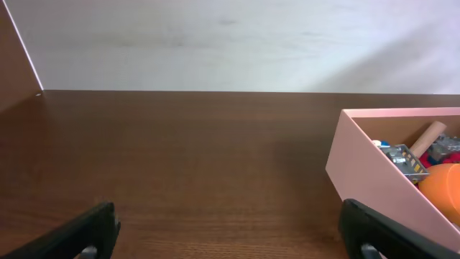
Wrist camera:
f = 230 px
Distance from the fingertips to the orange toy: twenty-four centimetres.
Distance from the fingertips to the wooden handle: thirty-four centimetres.
